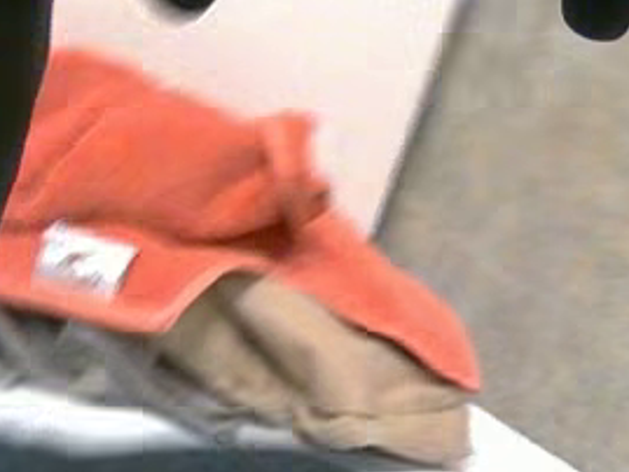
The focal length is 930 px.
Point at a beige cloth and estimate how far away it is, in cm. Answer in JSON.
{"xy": [258, 339], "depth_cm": 58.1}
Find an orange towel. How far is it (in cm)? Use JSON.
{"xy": [190, 192], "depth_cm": 58.2}
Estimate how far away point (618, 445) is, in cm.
76.4
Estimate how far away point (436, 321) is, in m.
0.65
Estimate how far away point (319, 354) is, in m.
0.57
